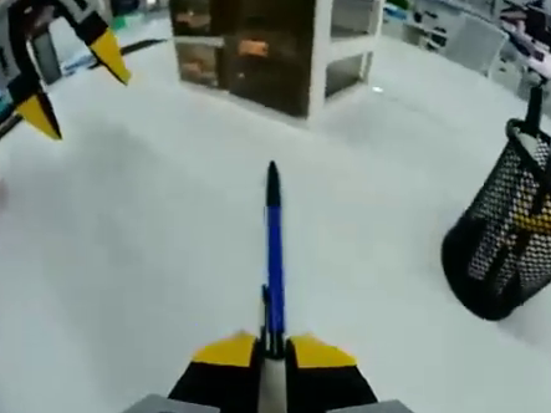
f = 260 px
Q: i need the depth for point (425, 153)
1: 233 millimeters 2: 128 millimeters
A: 1
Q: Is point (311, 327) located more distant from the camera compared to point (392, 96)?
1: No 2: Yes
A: 1
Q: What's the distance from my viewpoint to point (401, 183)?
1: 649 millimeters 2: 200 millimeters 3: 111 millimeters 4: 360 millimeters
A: 2
